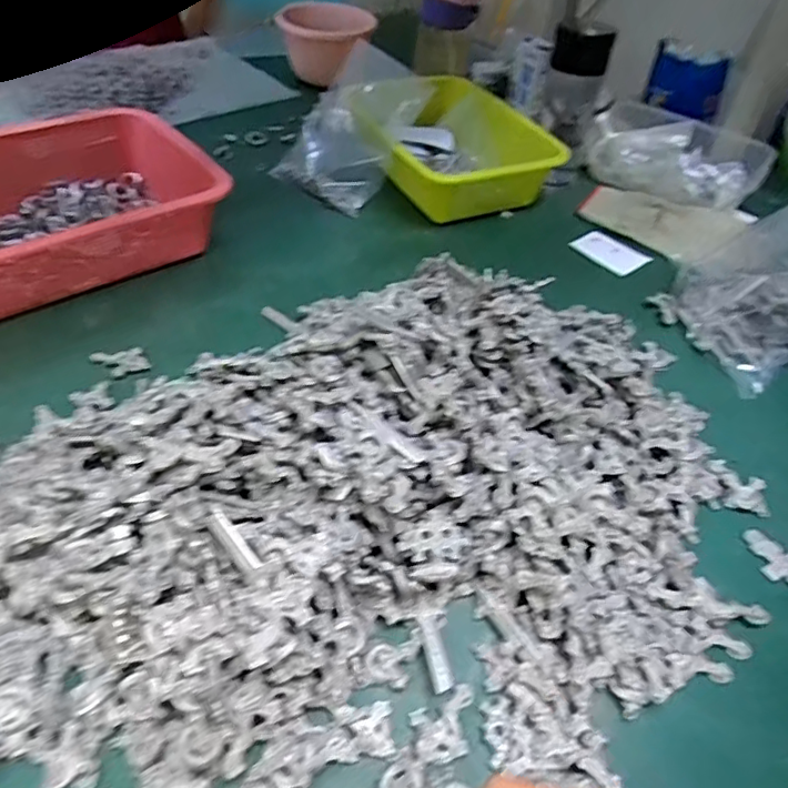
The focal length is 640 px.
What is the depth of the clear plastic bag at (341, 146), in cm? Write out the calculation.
Endpoints: (401, 63), (314, 197)
Real size ≈ 18.4 cm
Size in the image = √((401 - 314)² + (197 - 63)²) = 160 px
Distance from the camera = focal length · real size / size in the image = 640 · 18.4 / 160 = 73.6 cm
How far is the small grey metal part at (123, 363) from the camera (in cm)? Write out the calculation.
Endpoints: (90, 362), (146, 356)
Real size ≈ 4.7 cm
Size in the image = √((146 - 90)² + (362 - 356)²) = 56 px
Distance from the camera = focal length · real size / size in the image = 640 · 4.7 / 56 = 53.7 cm
